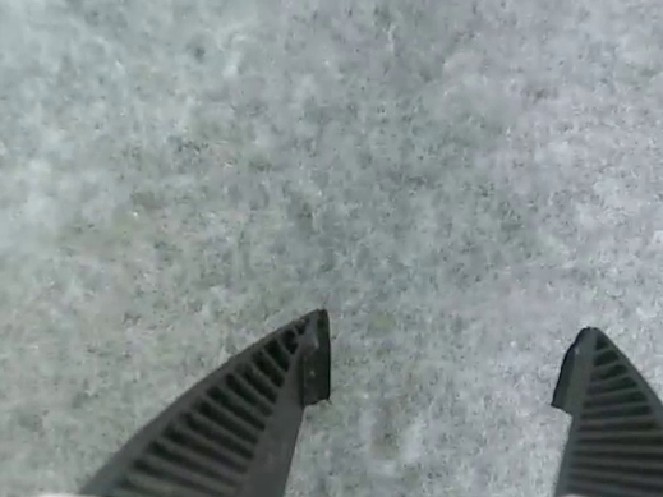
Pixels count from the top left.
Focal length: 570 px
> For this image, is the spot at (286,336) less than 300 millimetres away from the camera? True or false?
true
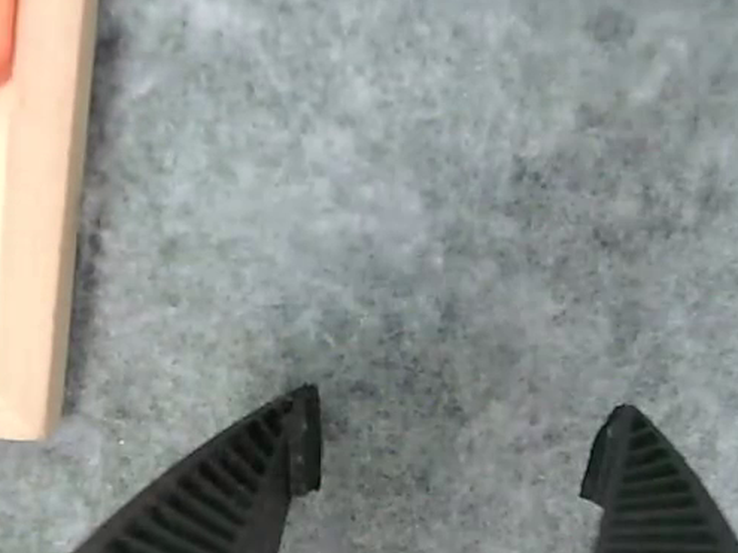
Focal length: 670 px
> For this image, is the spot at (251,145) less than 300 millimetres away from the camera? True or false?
true
